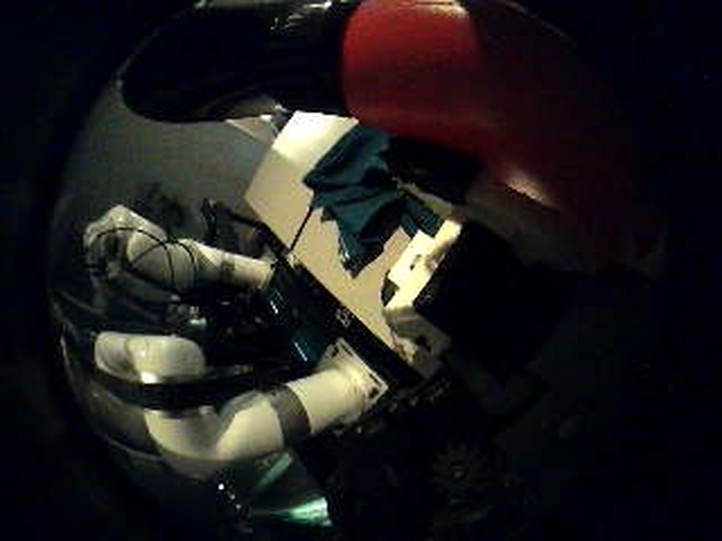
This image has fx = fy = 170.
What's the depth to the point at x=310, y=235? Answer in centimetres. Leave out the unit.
38.9
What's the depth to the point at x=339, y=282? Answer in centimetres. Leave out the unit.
30.5
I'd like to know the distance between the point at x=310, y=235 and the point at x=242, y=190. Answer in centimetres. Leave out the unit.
191.7
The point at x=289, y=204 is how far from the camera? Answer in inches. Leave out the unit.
19.2
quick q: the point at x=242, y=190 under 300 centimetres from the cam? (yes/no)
Yes
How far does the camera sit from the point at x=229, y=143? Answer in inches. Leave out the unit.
46.2
